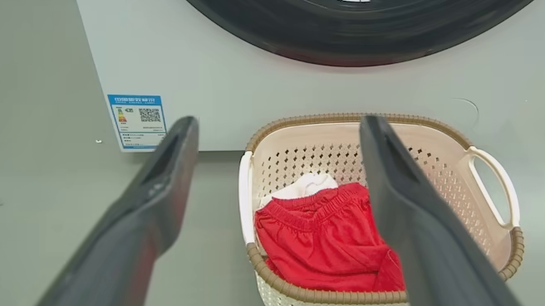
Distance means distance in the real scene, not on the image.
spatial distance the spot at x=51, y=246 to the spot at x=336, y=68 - 45.1 cm.
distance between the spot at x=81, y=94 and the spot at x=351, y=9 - 55.8 cm.
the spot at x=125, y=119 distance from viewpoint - 58.1 cm.
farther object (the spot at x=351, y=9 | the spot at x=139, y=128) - The spot at x=139, y=128.
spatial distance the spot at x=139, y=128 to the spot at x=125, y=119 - 2.4 cm.
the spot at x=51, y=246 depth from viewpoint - 55.6 cm.
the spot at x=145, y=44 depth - 48.6 cm.
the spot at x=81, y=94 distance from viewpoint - 76.4 cm.
